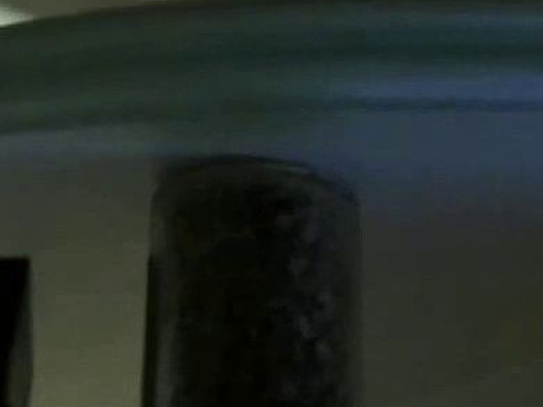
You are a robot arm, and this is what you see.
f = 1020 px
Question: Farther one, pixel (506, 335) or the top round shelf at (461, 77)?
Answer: pixel (506, 335)

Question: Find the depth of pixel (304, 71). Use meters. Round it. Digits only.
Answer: 0.19

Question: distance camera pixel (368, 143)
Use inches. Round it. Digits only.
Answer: 8

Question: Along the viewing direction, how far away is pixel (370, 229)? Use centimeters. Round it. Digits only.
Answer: 24

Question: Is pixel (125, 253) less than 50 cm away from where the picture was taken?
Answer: Yes.

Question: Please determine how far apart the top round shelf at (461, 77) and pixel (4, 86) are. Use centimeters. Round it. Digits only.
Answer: 9

